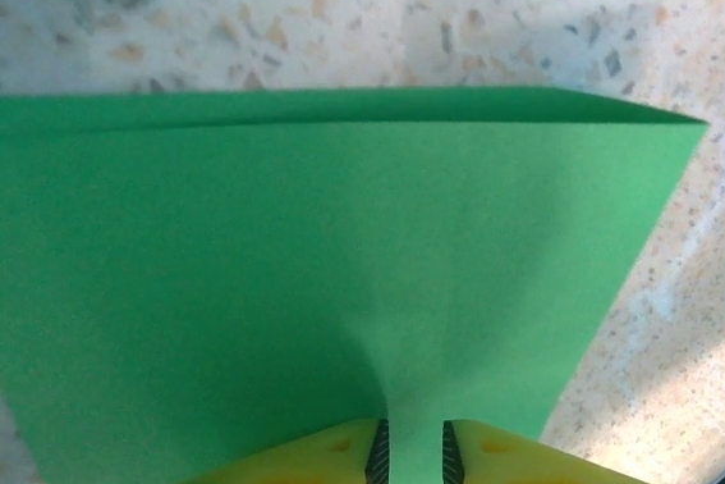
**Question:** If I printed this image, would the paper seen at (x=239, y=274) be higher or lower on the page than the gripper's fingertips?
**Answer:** higher

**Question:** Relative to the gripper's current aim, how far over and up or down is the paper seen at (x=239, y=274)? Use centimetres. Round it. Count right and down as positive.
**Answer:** -2, -5

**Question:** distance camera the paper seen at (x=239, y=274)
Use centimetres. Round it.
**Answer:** 6

